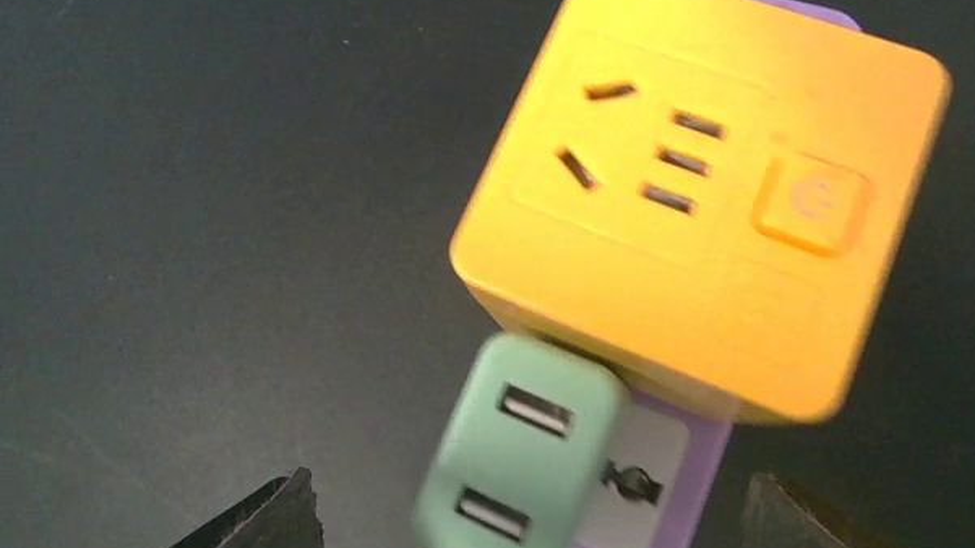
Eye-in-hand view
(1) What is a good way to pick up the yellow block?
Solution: Grip it by opposite sides, avoiding the button.
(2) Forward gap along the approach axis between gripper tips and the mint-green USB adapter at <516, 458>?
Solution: about 1.0 centimeters
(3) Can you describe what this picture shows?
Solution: A yellow block with socket slots and a power button sits on a dark surface beside a small mint-green piece with two slots, with a purple-edged item partly underneath and dark gripper fingers at the bottom.
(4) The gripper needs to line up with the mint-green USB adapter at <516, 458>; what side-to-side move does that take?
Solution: left: 0.2 centimeters
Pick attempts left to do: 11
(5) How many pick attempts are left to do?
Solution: 11 pick attempts
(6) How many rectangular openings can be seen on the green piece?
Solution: There are two rectangular openings on the green piece.
